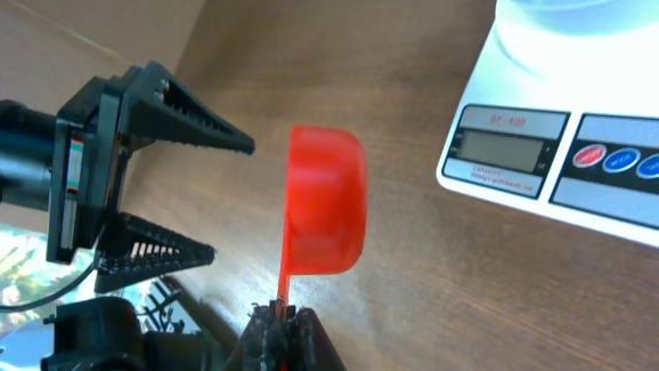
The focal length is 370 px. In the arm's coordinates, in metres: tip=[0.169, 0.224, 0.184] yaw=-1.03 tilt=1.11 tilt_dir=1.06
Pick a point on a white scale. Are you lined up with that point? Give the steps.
White scale: pixel (551, 152)
Where the gripper would land if lowered vertically: (527, 353)
Error right in the image ≈ 0.047 m
Error up in the image ≈ 0.111 m
Image right, in the arm's axes = (cos(yaw), sin(yaw)) = (cos(-1.03), sin(-1.03)) = (0.515, -0.857)
Image up, in the arm's axes = (-sin(yaw), cos(yaw)) = (0.857, 0.515)
Move = error right * image right + error up * image up = 0.047 * (0.515, -0.857) + 0.111 * (0.857, 0.515) = (0.119, 0.017) m
Goal = tip + move = (0.169, 0.224) + (0.119, 0.017) = (0.288, 0.241) m
Distance to move = sqrt(0.119^2 + 0.017^2) = 0.120 m
Lined up (within 0.02 m)? 0.120 >= 0.02, so no
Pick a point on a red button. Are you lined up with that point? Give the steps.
Red button: pixel (592, 154)
Where the gripper would land if lowered vertically: (527, 353)
Error right in the image ≈ 0.064 m
Error up in the image ≈ 0.101 m
Image right, in the arm's axes = (cos(yaw), sin(yaw)) = (cos(-1.03), sin(-1.03)) = (0.515, -0.857)
Image up, in the arm's axes = (-sin(yaw), cos(yaw)) = (0.857, 0.515)
Move = error right * image right + error up * image up = 0.064 * (0.515, -0.857) + 0.101 * (0.857, 0.515) = (0.120, -0.003) m
Goal = tip + move = (0.169, 0.224) + (0.120, -0.003) = (0.289, 0.221) m
Distance to move = sqrt(0.120^2 + (-0.003)^2) = 0.120 m
Lined up (within 0.02 m)? 0.120 >= 0.02, so no
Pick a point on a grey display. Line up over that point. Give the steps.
Grey display: pixel (511, 152)
Where the gripper would land if lowered vertically: (527, 353)
Error right in the image ≈ 0.025 m (measured in the arm's xy plane; from this camera angle, the point appears left of the landing spot)
Error up in the image ≈ 0.120 m
Image right, in the arm's axes = (cos(yaw), sin(yaw)) = (cos(-1.03), sin(-1.03)) = (0.515, -0.857)
Image up, in the arm's axes = (-sin(yaw), cos(yaw)) = (0.857, 0.515)
Move = error right * image right + error up * image up = 0.025 * (0.515, -0.857) + 0.120 * (0.857, 0.515) = (0.116, 0.040) m
Goal = tip + move = (0.169, 0.224) + (0.116, 0.040) = (0.285, 0.264) m
Distance to move = sqrt(0.116^2 + 0.040^2) = 0.123 m
Lined up before the move (within 0.02 m)? 0.123 >= 0.02, so no
